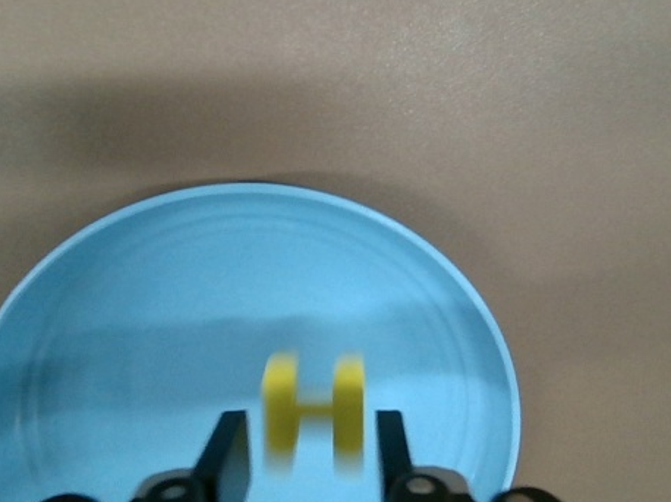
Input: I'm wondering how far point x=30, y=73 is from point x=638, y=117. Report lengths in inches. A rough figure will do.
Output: Taking depth into account, point x=638, y=117 and point x=30, y=73 are 9 inches apart.
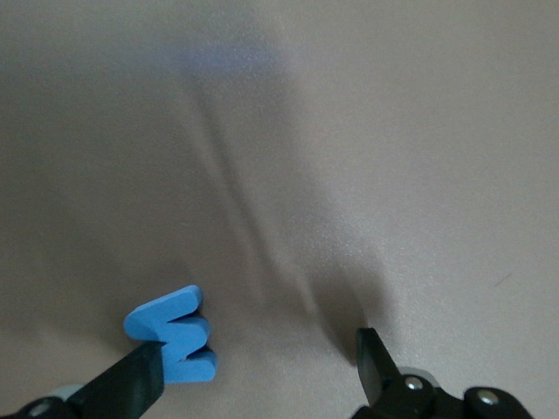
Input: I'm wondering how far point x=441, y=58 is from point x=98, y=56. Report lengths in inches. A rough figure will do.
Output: Taking depth into account, point x=98, y=56 and point x=441, y=58 are 6 inches apart.
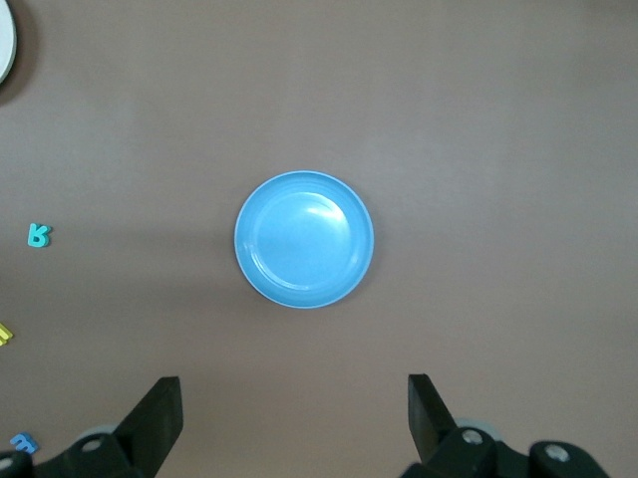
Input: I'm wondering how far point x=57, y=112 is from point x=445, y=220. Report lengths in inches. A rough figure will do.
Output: Taking depth into account, point x=445, y=220 and point x=57, y=112 are 23 inches apart.
